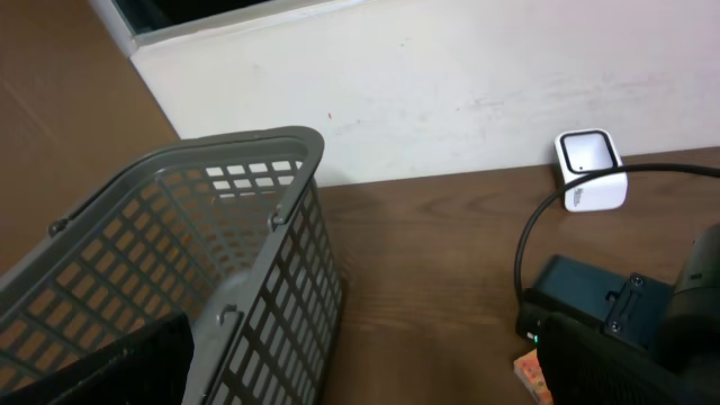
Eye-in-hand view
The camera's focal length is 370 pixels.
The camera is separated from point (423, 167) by 761 mm.
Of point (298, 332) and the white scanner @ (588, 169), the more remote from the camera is the white scanner @ (588, 169).
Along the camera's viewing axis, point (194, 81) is 708 mm out.
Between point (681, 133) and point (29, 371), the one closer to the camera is point (29, 371).
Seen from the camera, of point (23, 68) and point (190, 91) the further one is point (190, 91).
